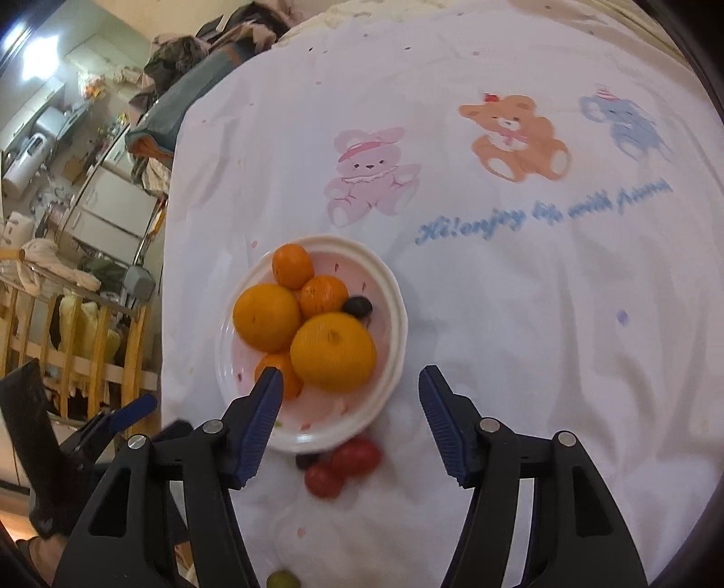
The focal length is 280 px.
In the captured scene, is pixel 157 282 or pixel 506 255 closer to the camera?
pixel 506 255

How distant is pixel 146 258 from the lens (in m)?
1.85

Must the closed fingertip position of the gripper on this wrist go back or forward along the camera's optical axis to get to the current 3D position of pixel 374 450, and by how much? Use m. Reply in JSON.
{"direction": "forward", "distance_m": 0.053}

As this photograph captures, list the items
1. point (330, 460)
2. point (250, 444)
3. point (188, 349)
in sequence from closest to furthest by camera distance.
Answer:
point (250, 444), point (330, 460), point (188, 349)

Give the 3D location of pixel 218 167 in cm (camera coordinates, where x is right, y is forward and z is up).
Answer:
(-21.9, 38.7, 22.1)

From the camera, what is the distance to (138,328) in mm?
1148

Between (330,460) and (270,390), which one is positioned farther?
(330,460)

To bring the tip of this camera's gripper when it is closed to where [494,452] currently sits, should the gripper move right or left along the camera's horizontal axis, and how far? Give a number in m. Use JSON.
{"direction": "right", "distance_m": 0.039}

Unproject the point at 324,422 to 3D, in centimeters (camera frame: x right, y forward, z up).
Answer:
(-2.2, 21.2, -9.9)

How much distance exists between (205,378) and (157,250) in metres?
2.05

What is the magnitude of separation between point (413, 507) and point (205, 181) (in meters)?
0.50

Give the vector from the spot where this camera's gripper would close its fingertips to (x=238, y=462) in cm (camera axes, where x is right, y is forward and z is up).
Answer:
(-3.3, -6.5, -0.9)

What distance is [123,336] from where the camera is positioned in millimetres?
1415

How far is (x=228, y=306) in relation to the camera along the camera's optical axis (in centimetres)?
28.3

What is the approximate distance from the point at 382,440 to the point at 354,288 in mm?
130

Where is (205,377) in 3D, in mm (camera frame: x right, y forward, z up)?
(-162, 274, -86)

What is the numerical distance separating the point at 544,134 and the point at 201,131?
1.726ft

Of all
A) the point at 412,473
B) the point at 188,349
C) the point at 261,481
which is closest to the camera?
the point at 412,473

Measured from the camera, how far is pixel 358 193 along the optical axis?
27.8 centimetres

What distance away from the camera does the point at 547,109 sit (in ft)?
0.63

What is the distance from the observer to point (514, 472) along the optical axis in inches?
2.09

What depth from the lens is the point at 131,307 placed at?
1.55 m

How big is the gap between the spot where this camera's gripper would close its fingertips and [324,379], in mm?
63

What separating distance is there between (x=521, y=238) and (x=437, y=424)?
0.17 meters

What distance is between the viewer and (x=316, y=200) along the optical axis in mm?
300

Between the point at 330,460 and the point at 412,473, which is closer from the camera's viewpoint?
the point at 412,473

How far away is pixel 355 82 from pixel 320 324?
0.39 m
